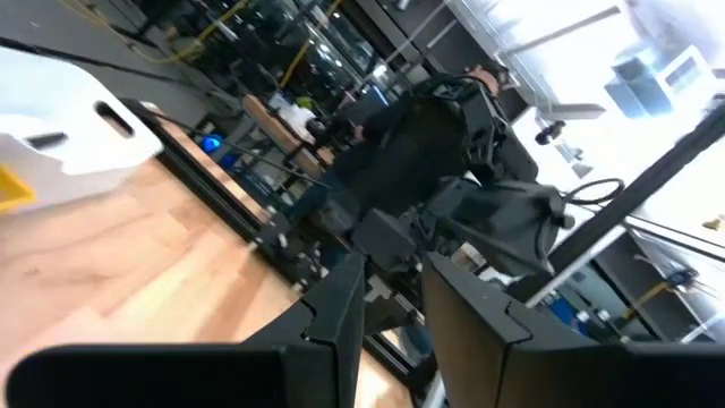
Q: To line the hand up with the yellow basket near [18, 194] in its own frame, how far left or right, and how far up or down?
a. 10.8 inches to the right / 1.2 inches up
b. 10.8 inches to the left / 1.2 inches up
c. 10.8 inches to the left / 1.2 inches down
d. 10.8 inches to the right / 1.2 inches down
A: c. 10.8 inches to the left / 1.2 inches down
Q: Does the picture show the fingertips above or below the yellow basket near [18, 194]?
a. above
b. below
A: b. below
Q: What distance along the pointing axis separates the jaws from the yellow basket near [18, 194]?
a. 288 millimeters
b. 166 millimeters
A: b. 166 millimeters
